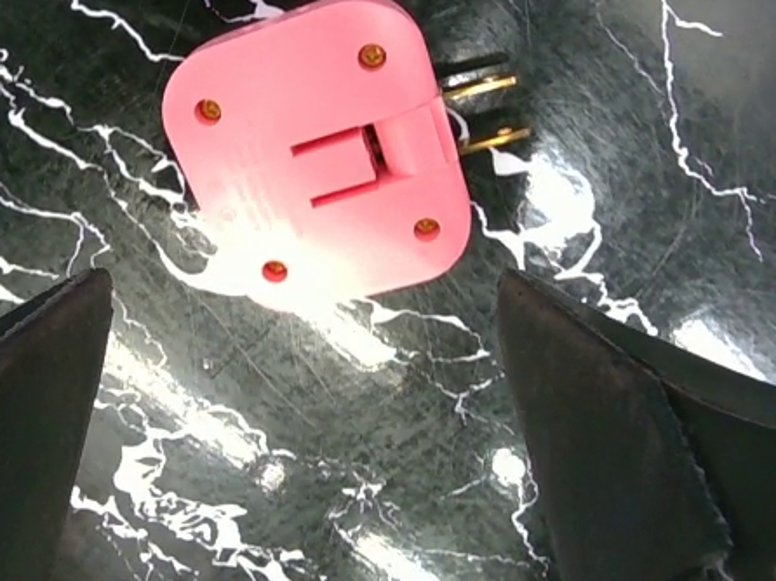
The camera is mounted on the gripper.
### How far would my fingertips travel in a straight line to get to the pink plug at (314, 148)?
About 3.0 centimetres

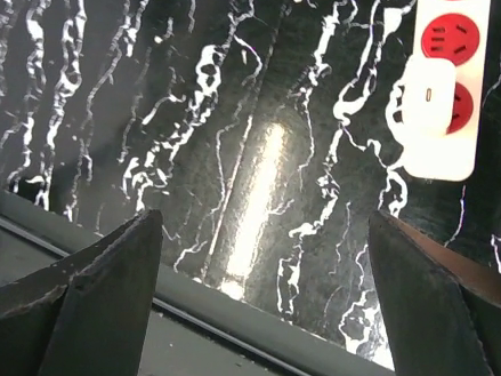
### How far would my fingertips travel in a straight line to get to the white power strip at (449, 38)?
About 21.5 centimetres

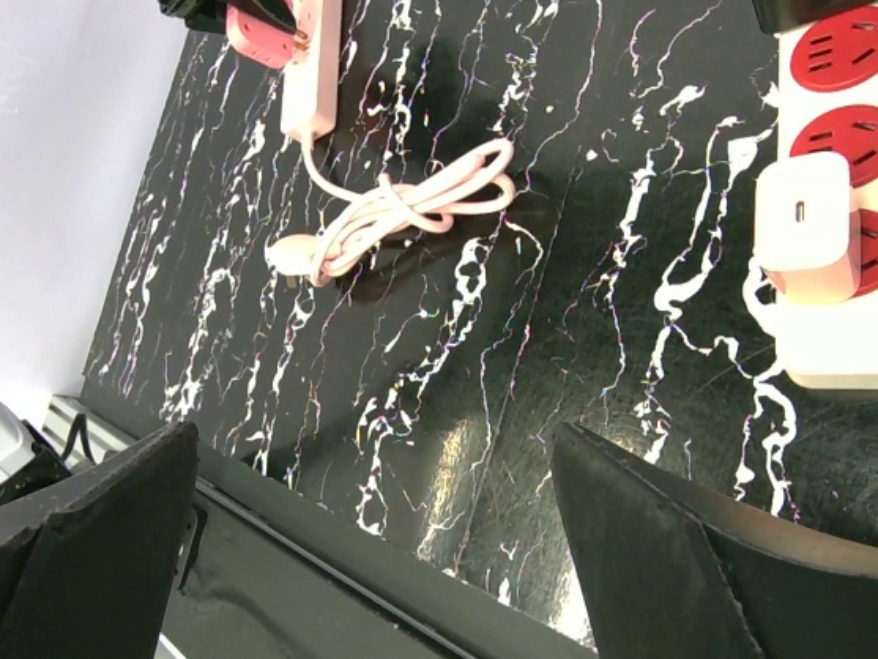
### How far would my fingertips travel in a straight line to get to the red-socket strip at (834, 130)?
About 24.0 centimetres

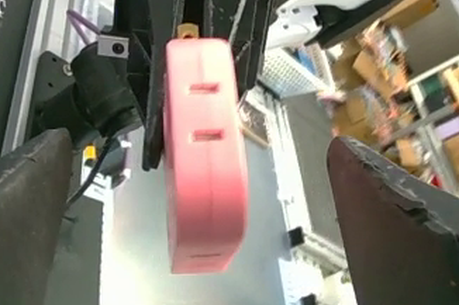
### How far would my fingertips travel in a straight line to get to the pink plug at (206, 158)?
About 2.2 centimetres

